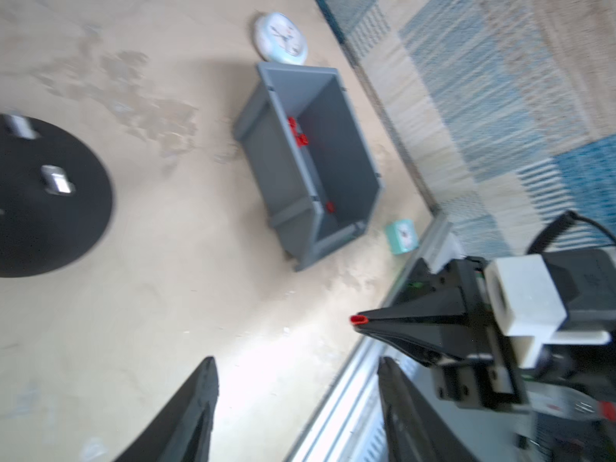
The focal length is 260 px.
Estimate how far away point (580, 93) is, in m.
0.47
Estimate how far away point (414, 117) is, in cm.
66.9
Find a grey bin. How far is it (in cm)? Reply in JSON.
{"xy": [326, 170], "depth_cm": 46.6}
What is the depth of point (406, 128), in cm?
69.5
